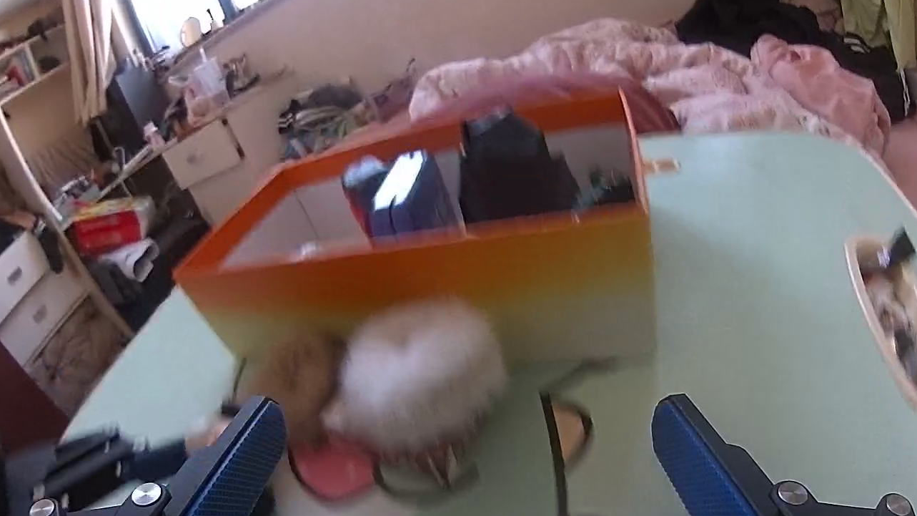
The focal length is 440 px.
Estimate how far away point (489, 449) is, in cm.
16.5
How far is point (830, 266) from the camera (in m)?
0.172
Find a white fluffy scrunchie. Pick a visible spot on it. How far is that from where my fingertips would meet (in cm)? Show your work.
Where the fingertips would meet: at (469, 404), depth ≈ 12.9 cm
White fluffy scrunchie: at (422, 371), depth ≈ 14.9 cm
Ahead = object depth − fingertip depth = 14.9 − 12.9 = 2.0 cm
Right of the fingertips ≈ -1.6 cm
Down from the fingertips ≈ -0.6 cm
Total distance = √(ahead² + right² + down²) = √(2.0² + (-1.6)² + (-0.6)²) = 2.6 cm
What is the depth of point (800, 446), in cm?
11.7
